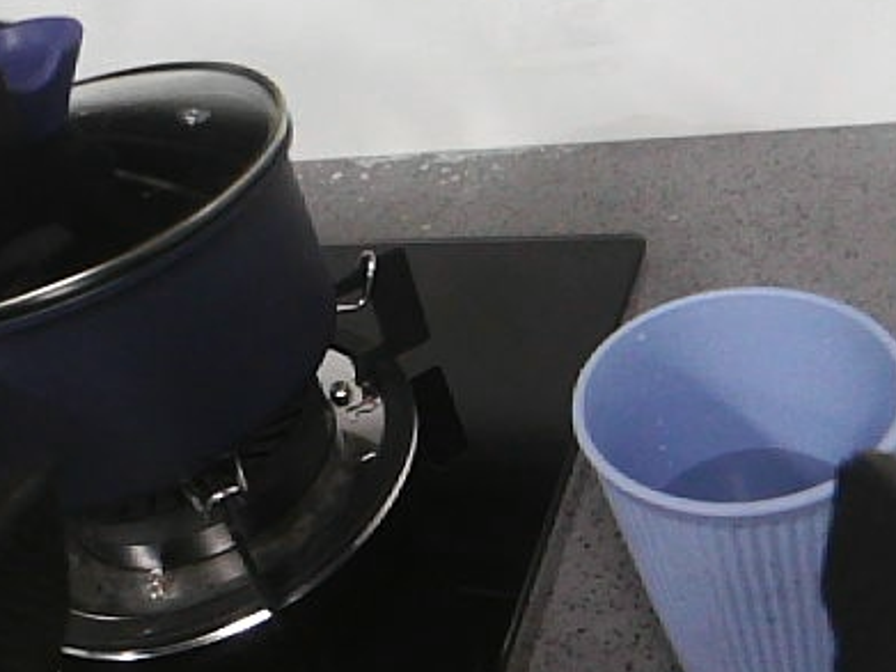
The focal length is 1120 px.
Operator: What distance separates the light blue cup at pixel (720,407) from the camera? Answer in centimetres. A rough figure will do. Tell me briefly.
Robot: From the lens, the light blue cup at pixel (720,407) is about 32 cm away.
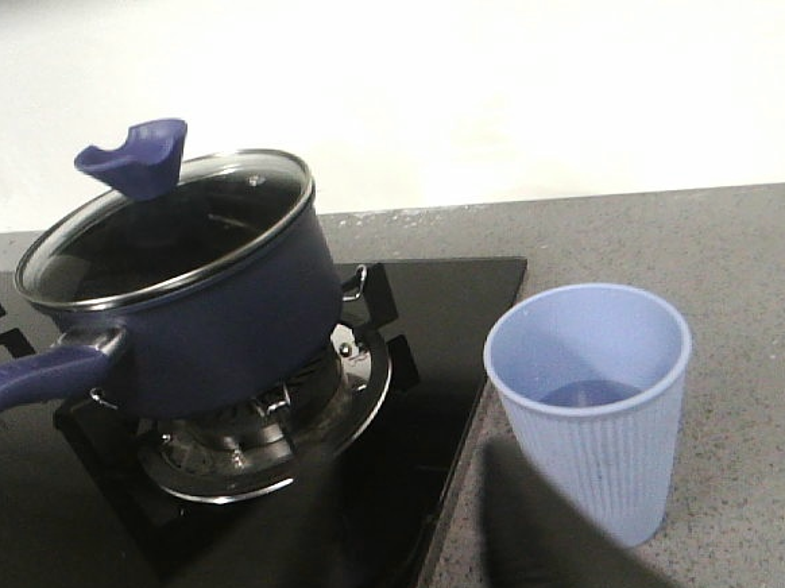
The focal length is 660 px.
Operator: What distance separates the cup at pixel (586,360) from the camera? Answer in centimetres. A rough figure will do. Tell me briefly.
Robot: From the lens, the cup at pixel (586,360) is about 31 cm away.
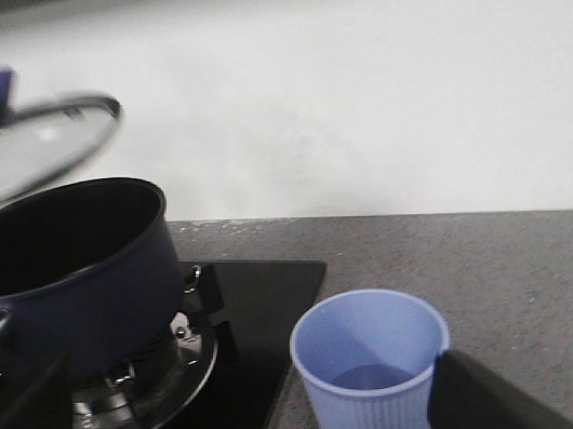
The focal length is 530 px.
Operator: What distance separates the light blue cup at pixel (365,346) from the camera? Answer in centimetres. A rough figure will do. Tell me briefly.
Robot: From the lens, the light blue cup at pixel (365,346) is about 32 cm away.
